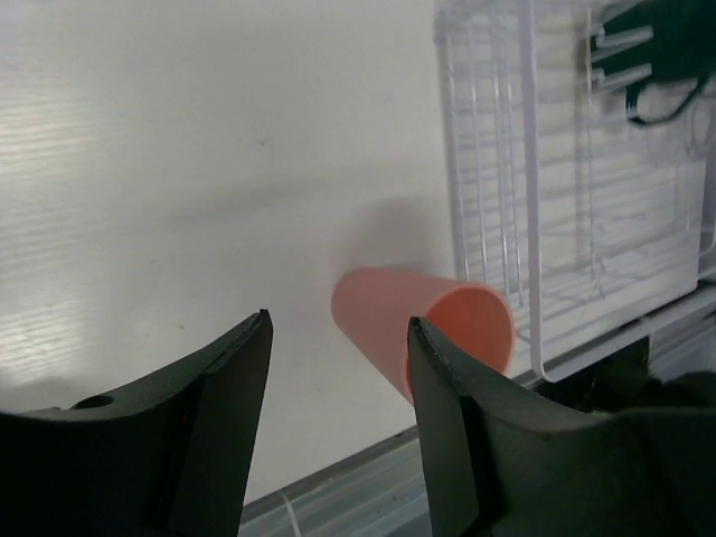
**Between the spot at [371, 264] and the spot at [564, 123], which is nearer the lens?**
the spot at [371, 264]

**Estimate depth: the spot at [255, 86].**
approx. 30.3 centimetres

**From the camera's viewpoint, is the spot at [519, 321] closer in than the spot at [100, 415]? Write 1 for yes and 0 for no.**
0

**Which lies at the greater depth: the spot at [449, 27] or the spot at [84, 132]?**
the spot at [449, 27]

